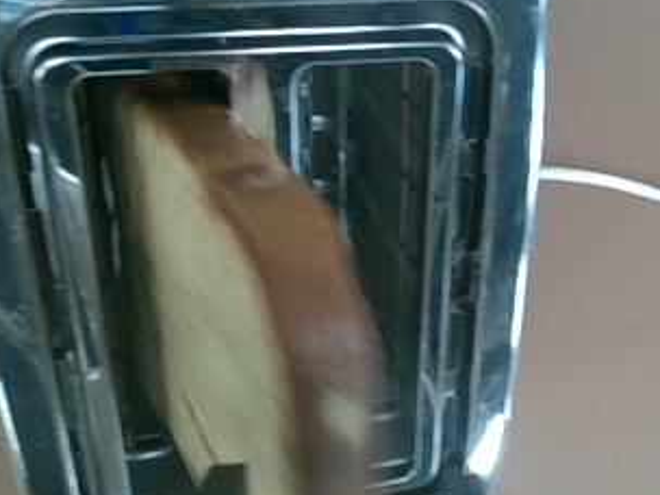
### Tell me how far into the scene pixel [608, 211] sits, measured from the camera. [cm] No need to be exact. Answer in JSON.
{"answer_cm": 46}

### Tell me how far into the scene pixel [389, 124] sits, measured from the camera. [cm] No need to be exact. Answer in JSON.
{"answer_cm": 24}

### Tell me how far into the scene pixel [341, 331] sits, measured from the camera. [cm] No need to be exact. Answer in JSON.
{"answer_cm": 17}

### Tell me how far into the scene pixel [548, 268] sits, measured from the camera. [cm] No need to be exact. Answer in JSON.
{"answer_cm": 47}

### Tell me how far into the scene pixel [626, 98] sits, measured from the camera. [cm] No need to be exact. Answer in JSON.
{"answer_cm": 43}

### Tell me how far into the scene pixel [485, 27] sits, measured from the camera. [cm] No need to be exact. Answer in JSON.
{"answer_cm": 21}

